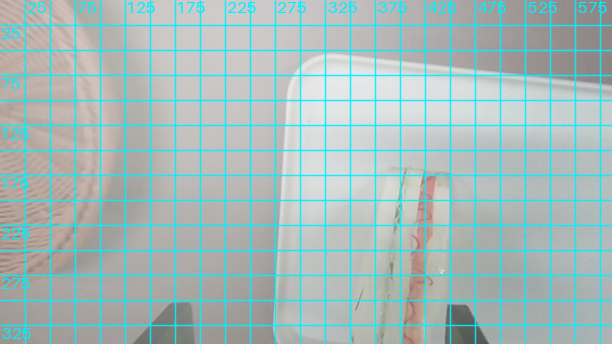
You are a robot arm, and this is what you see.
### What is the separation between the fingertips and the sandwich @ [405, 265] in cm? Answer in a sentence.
From the end effector fingertips to the sandwich @ [405, 265] it is 13.9 centimetres.

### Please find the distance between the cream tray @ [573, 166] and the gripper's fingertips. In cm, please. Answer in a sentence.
From the fingertips, the distance to the cream tray @ [573, 166] comes to 24.4 centimetres.

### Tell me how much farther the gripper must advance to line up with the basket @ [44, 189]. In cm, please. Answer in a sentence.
Moving straight along its axis, the tool tip reaches the level of the basket @ [44, 189] after 19.8 centimetres.

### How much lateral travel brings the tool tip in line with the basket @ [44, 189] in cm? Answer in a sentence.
The off-center distance of the basket @ [44, 189] from the gripper centerline is 24.7 centimetres left.

